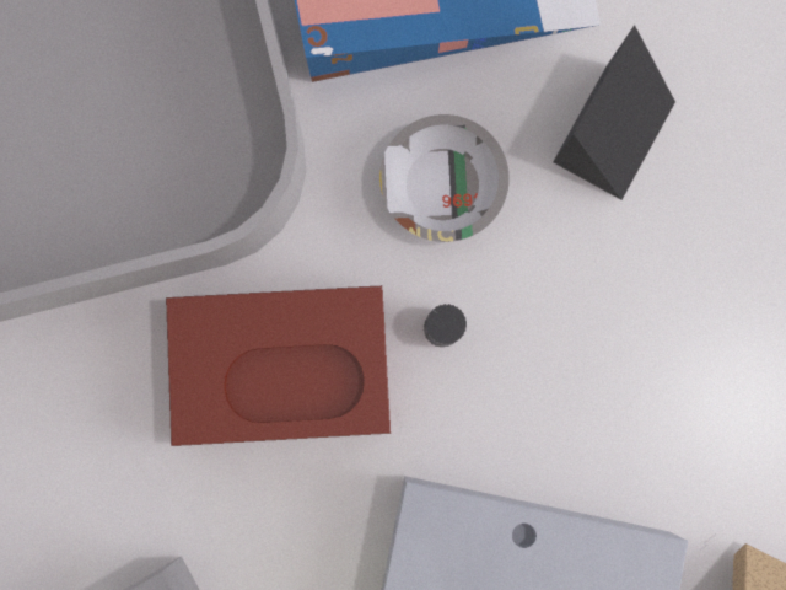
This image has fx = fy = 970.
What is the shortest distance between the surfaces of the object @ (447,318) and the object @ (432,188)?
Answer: approx. 27 millimetres
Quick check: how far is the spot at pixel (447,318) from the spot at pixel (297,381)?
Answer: approx. 66 millimetres
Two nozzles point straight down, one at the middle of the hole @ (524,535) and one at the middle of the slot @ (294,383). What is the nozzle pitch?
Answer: approx. 110 millimetres
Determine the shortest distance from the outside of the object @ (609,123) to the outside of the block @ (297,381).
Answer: approx. 94 millimetres
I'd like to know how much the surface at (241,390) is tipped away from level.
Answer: approx. 0°
